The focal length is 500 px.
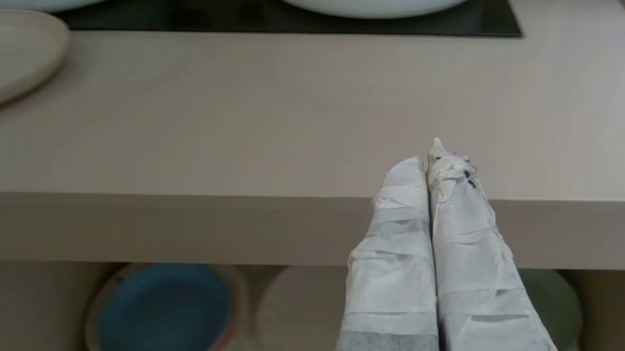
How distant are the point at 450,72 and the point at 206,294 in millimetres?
534

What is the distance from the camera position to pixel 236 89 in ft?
1.650

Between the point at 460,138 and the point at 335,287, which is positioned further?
the point at 335,287

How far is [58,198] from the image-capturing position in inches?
16.29

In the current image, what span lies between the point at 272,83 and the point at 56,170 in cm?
20.1

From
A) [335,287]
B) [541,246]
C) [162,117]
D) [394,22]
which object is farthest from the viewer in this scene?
[335,287]

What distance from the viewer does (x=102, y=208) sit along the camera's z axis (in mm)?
412

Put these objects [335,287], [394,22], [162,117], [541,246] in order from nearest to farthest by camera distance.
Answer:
1. [541,246]
2. [162,117]
3. [394,22]
4. [335,287]

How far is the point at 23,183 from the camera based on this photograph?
16.63 inches

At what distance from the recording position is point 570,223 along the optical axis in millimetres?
369

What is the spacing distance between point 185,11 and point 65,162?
0.912 feet

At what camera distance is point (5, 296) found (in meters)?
0.647

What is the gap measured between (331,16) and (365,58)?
0.342 feet

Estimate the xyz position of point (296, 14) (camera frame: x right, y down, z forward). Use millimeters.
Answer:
(-16, -194, 618)

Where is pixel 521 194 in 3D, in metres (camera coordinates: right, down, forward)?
(0.162, 0.015, 0.365)

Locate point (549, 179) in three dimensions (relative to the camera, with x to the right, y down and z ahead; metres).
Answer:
(0.190, 0.003, 0.375)

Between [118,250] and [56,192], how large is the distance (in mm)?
72

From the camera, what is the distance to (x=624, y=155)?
38.9 centimetres

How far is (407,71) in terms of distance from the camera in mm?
509

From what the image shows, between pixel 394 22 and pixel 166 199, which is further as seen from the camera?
pixel 394 22

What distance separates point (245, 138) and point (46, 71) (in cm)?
22.2

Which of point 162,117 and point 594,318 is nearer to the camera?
point 162,117

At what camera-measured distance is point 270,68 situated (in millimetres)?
528
